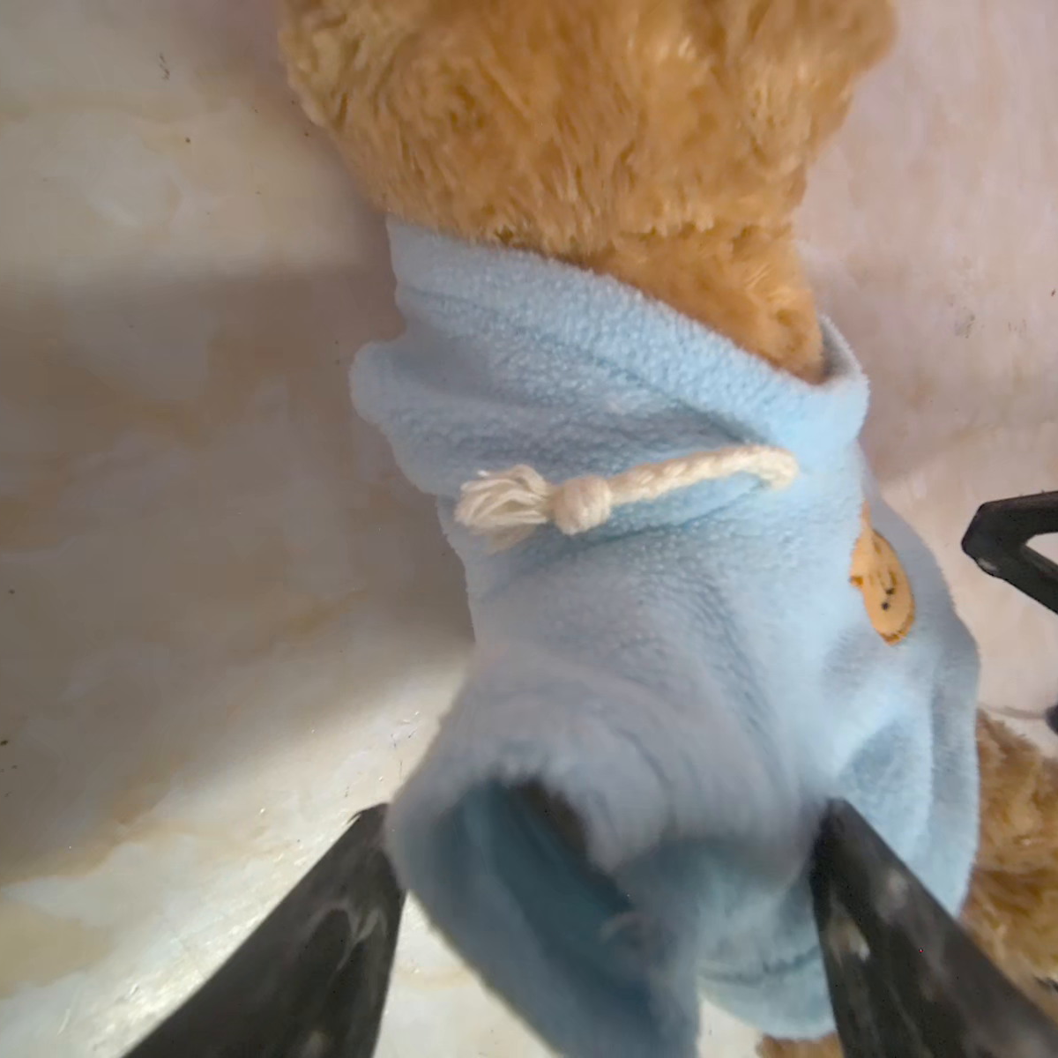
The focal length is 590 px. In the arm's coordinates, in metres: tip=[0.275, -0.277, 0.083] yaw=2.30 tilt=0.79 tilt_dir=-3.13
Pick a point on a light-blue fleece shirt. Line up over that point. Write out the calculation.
Light-blue fleece shirt: at (690, 685)
Where the gripper would land: (597, 845)
Error right in the picture ≈ 0.001 m
Error up in the picture ≈ 0.026 m
Picture right, in the arm's axes = (cos(yaw), sin(yaw)) = (cos(2.30), sin(2.30)) = (-0.666, 0.746)
Picture up, in the arm's axes = (-sin(yaw), cos(yaw)) = (-0.746, -0.666)
Move = error right × picture right + error up × picture up = 0.001 × (-0.666, 0.746) + 0.026 × (-0.746, -0.666) = (-0.020, -0.017) m
Target = tip + move = (0.275, -0.277) + (-0.020, -0.017) = (0.255, -0.294) m
Length of the move = √((-0.020)² + (-0.017)²) = 0.026 m
Lined up before moving (within 0.02 m)? 0.026 ≥ 0.02, so no
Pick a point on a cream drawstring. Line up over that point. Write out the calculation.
Cream drawstring: at (508, 501)
Where the gripper would land: (597, 845)
Error right in the picture ≈ -0.018 m
Error up in the picture ≈ 0.051 m
Picture right, in the arm's axes = (cos(yaw), sin(yaw)) = (cos(2.30), sin(2.30)) = (-0.666, 0.746)
Picture up, in the arm's axes = (-sin(yaw), cos(yaw)) = (-0.746, -0.666)
Move = error right × picture right + error up × picture up = -0.018 × (-0.666, 0.746) + 0.051 × (-0.746, -0.666) = (-0.026, -0.047) m
Target = tip + move = (0.275, -0.277) + (-0.026, -0.047) = (0.249, -0.324) m
Length of the move = √((-0.026)² + (-0.047)²) = 0.054 m
Lined up before moving (within 0.02 m)? 0.054 ≥ 0.02, so no
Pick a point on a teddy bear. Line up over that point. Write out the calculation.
Teddy bear: at (578, 148)
Where the gripper would land: (597, 845)
Error right in the picture ≈ -0.009 m
Error up in the picture ≈ 0.103 m
Picture right, in the arm's axes = (cos(yaw), sin(yaw)) = (cos(2.30), sin(2.30)) = (-0.666, 0.746)
Picture up, in the arm's axes = (-sin(yaw), cos(yaw)) = (-0.746, -0.666)
Move = error right × picture right + error up × picture up = -0.009 × (-0.666, 0.746) + 0.103 × (-0.746, -0.666) = (-0.071, -0.075) m
Target = tip + move = (0.275, -0.277) + (-0.071, -0.075) = (0.204, -0.352) m
Length of the move = √((-0.071)² + (-0.075)²) = 0.103 m
Lined up before moving (within 0.02 m)? 0.103 ≥ 0.02, so no
